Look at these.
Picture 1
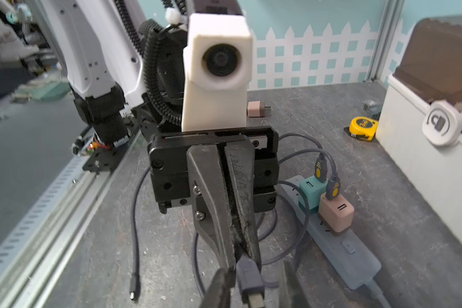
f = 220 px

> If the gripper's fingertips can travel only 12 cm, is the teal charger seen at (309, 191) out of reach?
Yes
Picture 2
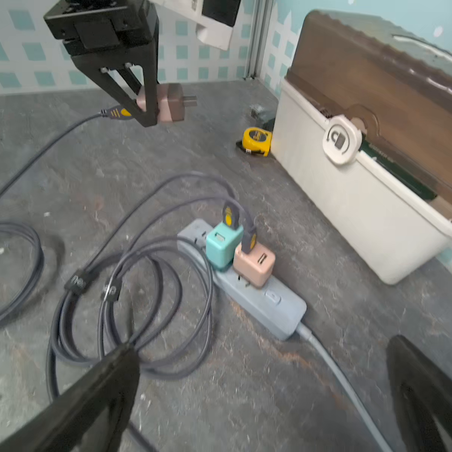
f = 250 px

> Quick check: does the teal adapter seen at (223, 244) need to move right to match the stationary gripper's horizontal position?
Yes
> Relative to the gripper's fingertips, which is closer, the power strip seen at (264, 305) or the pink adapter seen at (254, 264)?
The pink adapter
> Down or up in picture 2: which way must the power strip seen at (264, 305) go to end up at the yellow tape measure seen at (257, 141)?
Up
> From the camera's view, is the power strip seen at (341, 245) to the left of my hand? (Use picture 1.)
No
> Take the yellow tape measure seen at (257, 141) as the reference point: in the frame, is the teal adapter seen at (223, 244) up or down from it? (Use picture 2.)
Down
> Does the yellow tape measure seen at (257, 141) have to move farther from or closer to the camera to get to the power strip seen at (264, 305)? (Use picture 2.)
Closer
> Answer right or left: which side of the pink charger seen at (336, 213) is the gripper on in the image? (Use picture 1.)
Left
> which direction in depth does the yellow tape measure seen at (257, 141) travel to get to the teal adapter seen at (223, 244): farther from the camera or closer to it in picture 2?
Closer
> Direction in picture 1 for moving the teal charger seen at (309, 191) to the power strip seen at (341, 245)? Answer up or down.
Down
